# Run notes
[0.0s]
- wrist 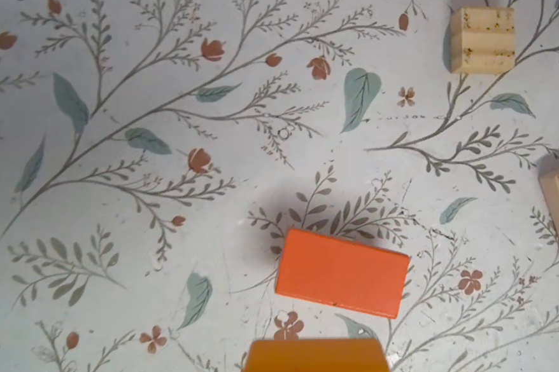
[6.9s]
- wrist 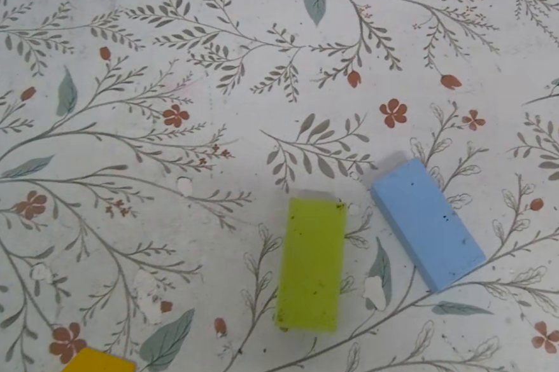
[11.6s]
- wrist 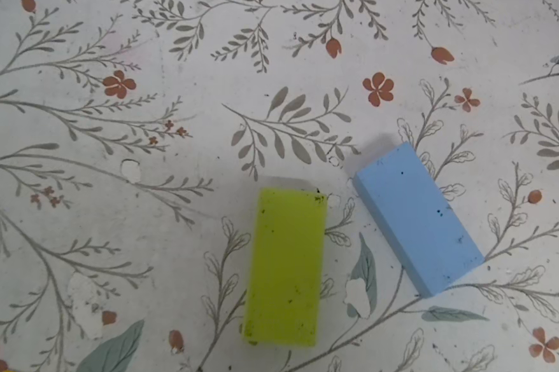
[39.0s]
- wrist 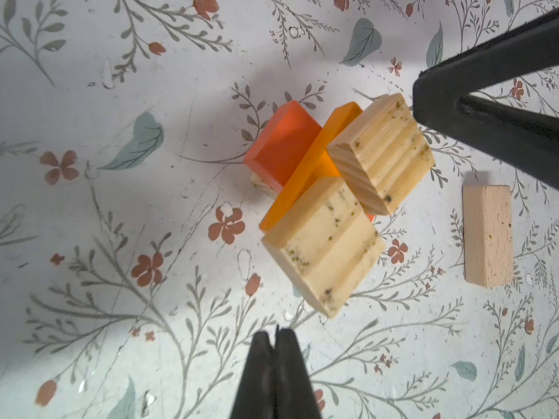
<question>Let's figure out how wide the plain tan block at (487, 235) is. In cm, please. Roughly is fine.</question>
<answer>3</answer>
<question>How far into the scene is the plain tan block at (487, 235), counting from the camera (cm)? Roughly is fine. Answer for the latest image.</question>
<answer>20</answer>
